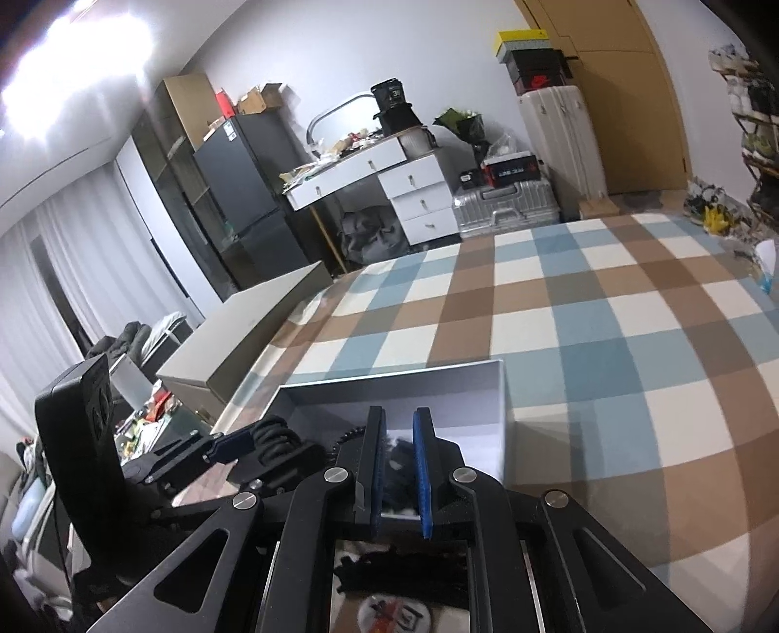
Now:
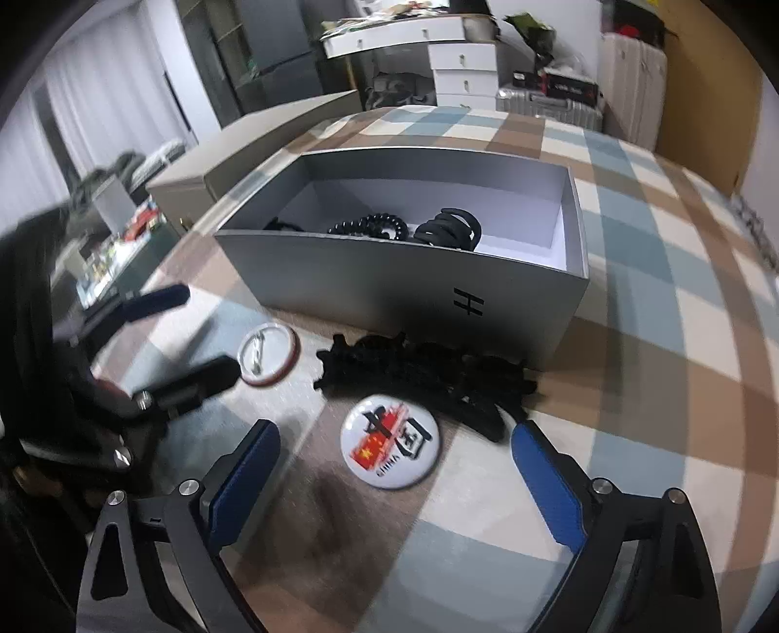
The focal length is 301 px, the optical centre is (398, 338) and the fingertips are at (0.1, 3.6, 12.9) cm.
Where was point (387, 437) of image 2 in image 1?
[390, 620]
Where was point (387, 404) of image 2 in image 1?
[387, 598]
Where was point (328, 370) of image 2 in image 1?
[343, 581]
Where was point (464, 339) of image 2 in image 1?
[442, 547]
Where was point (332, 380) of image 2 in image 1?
[346, 587]
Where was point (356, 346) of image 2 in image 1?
[355, 563]
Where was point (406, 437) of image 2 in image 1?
[404, 618]
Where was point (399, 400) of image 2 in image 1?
[395, 595]
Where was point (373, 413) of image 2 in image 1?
[378, 605]
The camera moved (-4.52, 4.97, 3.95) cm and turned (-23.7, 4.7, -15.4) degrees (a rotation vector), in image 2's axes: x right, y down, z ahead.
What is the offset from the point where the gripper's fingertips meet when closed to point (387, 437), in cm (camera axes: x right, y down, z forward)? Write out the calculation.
Match in image 1: (390, 620)
Lens distortion: too large to triangulate
Estimated depth ~ 12.2 cm
Right of the camera ~ -0.5 cm
Down from the camera ~ 4.2 cm
From the fingertips = (right, down, depth) - fingertips = (-0.5, 4.2, 12.2) - (0.1, 3.6, 12.9) = (-0.6, 0.6, -0.7) cm
Between the fingers? yes
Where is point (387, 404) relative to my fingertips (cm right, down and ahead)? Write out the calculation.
Match in image 1: (387, 598)
Lens distortion: too large to triangulate
Estimated depth ~ 12.9 cm
Right of the camera = (x - centre x) * depth / focal length = (387 - 398) * 12.9 / 301 = -0.5 cm
Down from the camera = (y - centre y) * depth / focal length = (404 - 338) * 12.9 / 301 = 2.8 cm
From the fingertips = (right, down, depth) - fingertips = (-0.5, 2.8, 12.9) - (0.1, 3.6, 12.9) = (-0.6, -0.8, 0.0) cm
Between the fingers? yes
